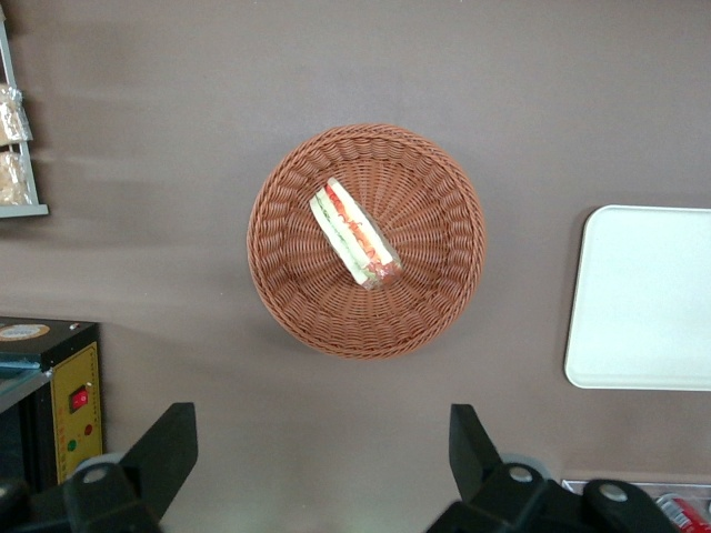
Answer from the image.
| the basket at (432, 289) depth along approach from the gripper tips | 416 mm |
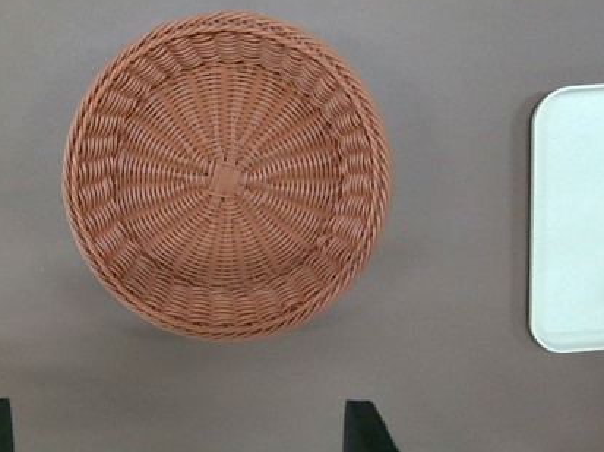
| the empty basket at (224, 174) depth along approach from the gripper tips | 395 mm |
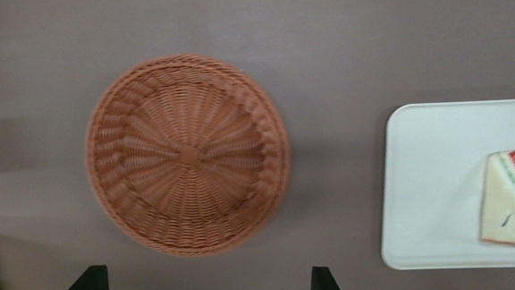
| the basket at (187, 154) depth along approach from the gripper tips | 374 mm |
